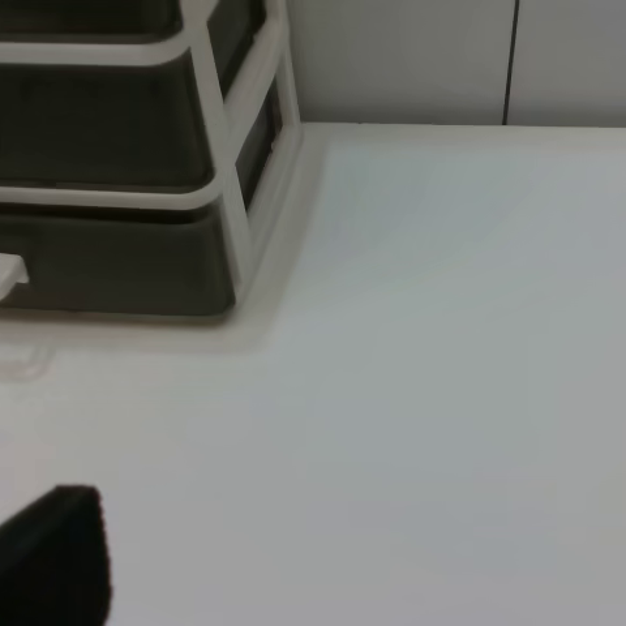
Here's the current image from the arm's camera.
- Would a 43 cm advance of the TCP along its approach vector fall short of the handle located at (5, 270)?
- No
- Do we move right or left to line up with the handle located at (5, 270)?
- Left
